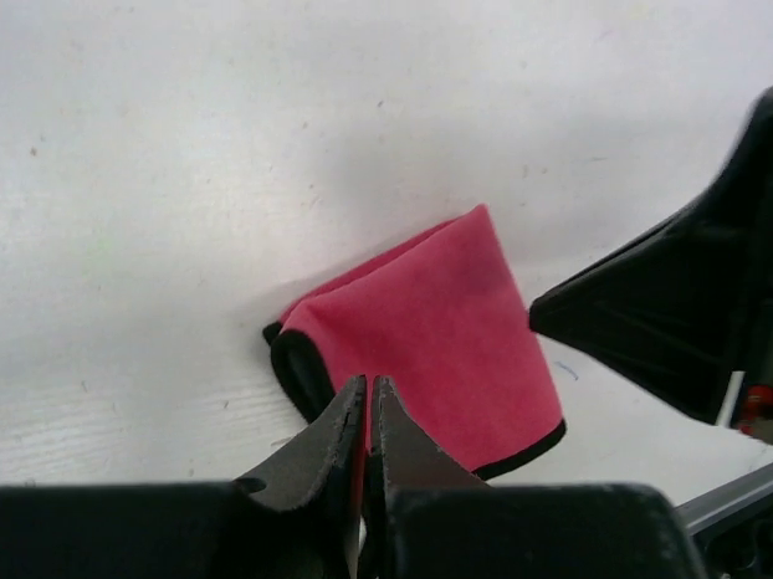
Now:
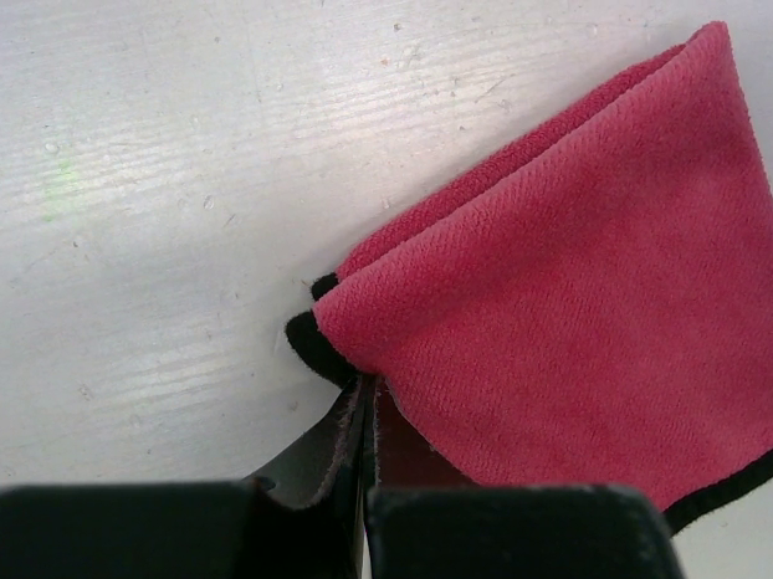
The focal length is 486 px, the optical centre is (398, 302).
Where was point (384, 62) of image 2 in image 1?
[302, 204]
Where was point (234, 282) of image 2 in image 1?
[197, 320]
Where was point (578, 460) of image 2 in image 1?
hidden
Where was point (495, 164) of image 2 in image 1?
[360, 265]
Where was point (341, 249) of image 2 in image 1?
[266, 305]
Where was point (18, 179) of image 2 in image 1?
[71, 245]
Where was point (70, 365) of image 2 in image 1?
[79, 365]
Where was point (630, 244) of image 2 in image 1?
[434, 316]
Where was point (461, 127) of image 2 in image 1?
[344, 243]
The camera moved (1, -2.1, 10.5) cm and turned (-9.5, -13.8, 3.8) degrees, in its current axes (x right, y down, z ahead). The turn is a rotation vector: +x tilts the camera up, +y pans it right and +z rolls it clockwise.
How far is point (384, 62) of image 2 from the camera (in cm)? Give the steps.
In image 1: (302, 204)
Lens distortion: small
Without the rotation = (302, 204) rotated by (9.5, 13.8, -3.8) degrees = (410, 122)
Shift in y = 122 - 62 = 60 px
Pixels from centre = 122 - 302 = -180 px
Depth = (focal length * move down - pixels from centre * move ahead) / shift = (486 * (-2.1) - (-180) * 10.5) / 60 = (-1020.6 - (-1890)) / 60 = 869.4 / 60 = 14.5 cm
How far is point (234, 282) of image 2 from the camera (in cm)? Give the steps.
In image 1: (197, 320)
Lens distortion: small
Without the rotation = (197, 320) rotated by (9.5, 13.8, -3.8) degrees = (322, 249)
Shift in x = 322 - 234 = 88 px
Pixels from centre = 322 - 398 = -76 px
Depth = (focal length * move right - pixels from centre * move ahead) / shift = (486 * 1 - (-76) * 10.5) / 88 = (486 - (-798)) / 88 = 1284 / 88 = 14.6 cm
